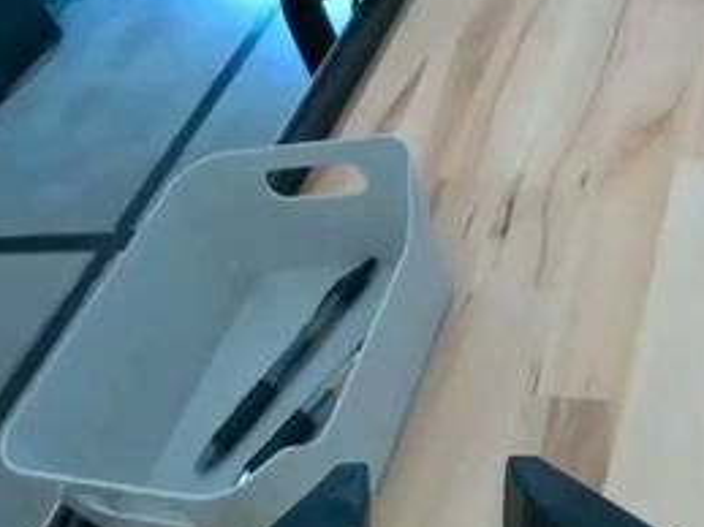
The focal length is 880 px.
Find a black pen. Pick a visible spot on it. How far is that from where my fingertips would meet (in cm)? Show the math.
Where the fingertips would meet: pixel (433, 500), depth ~ 11.0 cm
Black pen: pixel (346, 292), depth ~ 46.1 cm
Forward = object depth - fingertip depth = 46.1 - 11.0 = 35.1 cm
Right of the fingertips ~ -1.3 cm
Down from the fingertips ~ -4.7 cm
Straight-line distance = sqrt(forward**2 + right**2 + down**2) = sqrt(35.1**2 + (-1.3)**2 + (-4.7)**2) = 35.4 cm
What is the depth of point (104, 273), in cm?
223.2
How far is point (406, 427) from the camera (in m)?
0.397
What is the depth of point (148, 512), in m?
0.338
